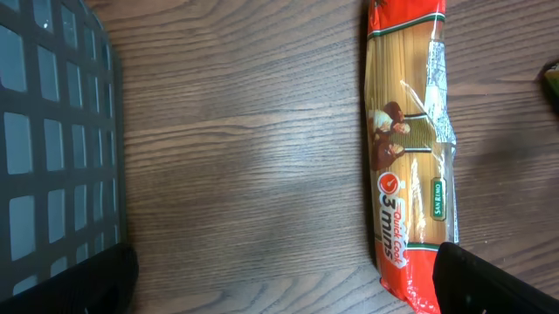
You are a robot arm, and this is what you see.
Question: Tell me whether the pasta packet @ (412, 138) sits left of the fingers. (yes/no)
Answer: no

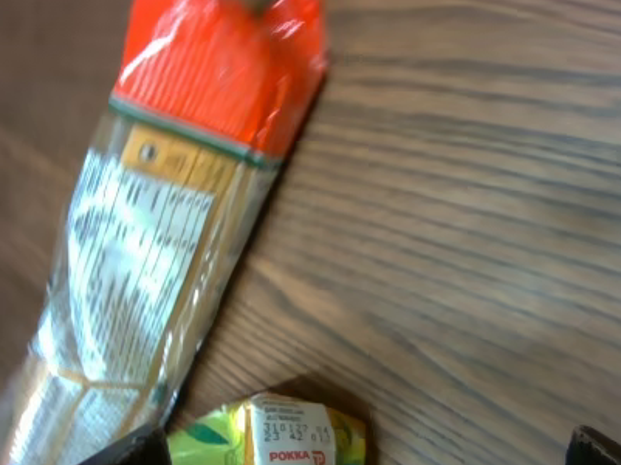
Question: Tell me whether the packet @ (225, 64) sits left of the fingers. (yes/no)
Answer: yes

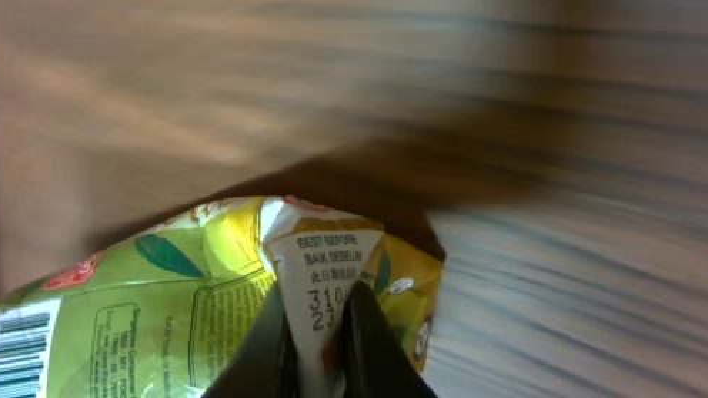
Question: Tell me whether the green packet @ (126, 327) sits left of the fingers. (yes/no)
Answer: yes

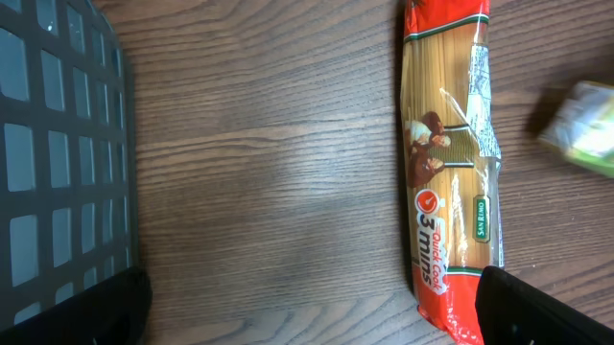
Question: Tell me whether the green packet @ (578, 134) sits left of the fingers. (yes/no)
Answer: no

